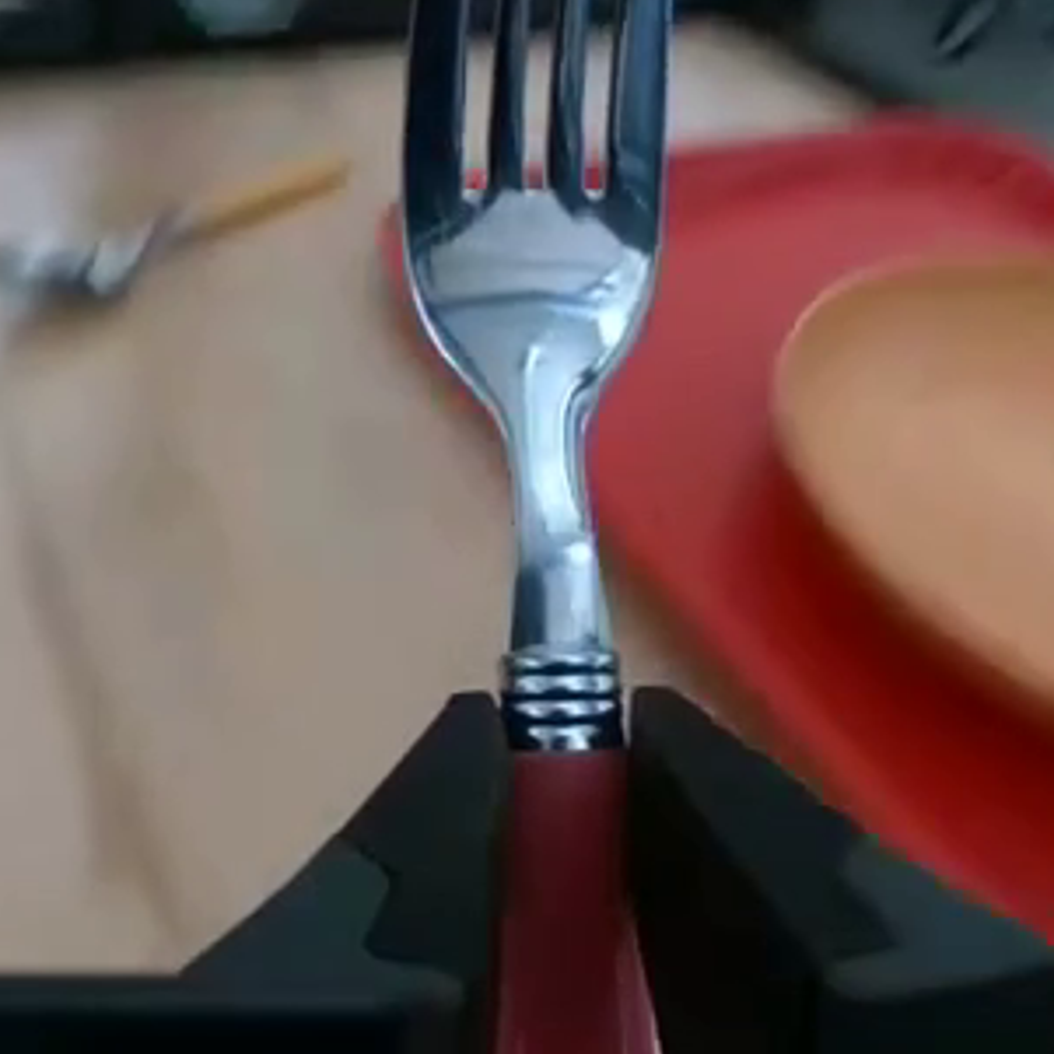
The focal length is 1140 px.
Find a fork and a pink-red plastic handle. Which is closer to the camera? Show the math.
Fork: at (527, 253), depth: about 11.1 cm
Pink-red plastic handle: at (576, 1027), depth: about 8.8 cm
Depths: 8.8 < 11.1
Answer: pink-red plastic handle
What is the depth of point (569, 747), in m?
0.094
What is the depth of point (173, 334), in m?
0.397
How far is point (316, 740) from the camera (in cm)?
27.2
